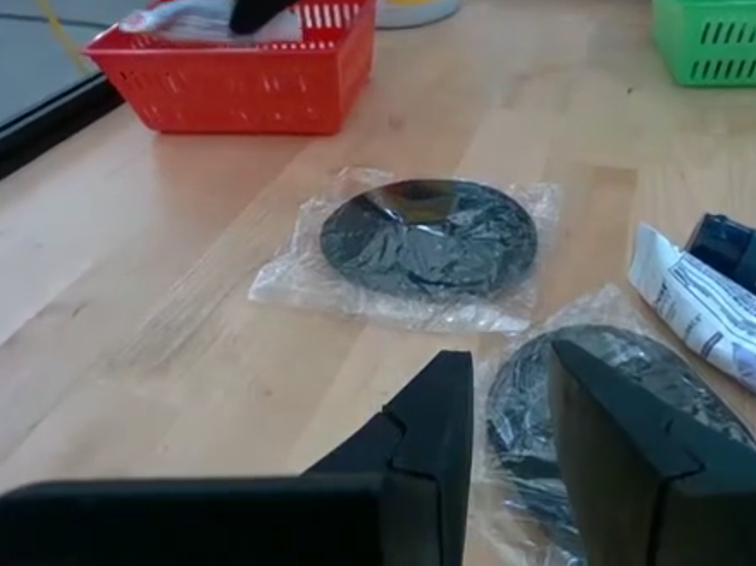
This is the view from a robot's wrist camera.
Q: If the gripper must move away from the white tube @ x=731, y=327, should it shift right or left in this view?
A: left
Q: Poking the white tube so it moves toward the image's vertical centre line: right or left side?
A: right
